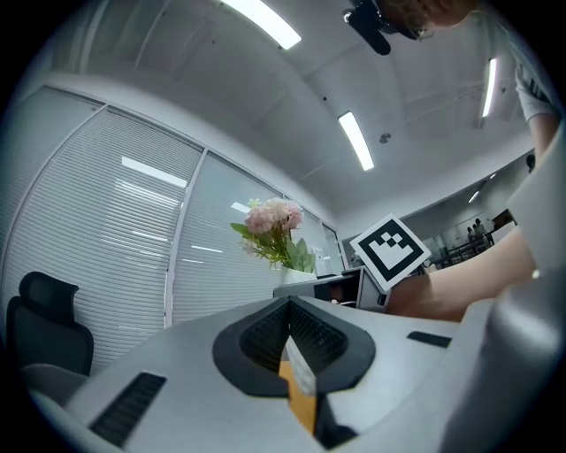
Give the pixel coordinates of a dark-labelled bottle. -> Not in frame
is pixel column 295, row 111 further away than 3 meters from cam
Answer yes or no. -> No
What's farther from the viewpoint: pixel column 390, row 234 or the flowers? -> flowers
